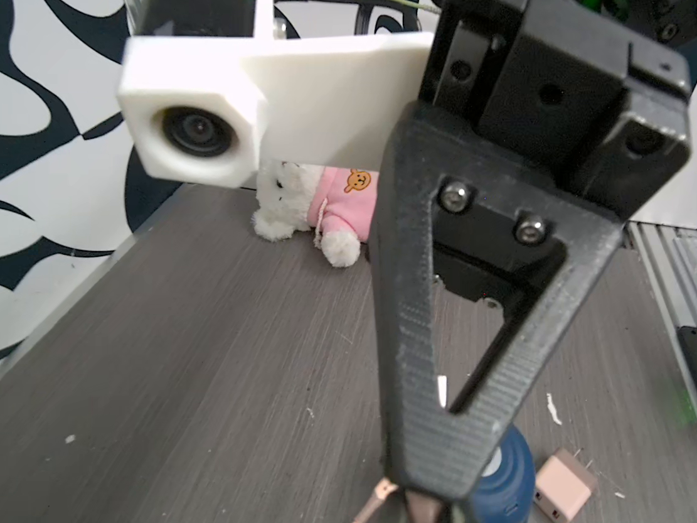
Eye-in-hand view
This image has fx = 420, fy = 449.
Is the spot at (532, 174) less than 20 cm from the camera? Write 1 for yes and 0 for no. 1
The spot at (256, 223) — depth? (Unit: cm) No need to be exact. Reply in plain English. It's 64 cm away.
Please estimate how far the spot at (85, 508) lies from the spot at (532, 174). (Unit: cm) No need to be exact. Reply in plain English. The distance is about 44 cm.
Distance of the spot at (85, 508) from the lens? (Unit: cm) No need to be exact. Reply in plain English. 38 cm from the camera.
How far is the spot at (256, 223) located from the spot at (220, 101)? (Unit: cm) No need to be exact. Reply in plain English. Roughly 53 cm in a straight line.
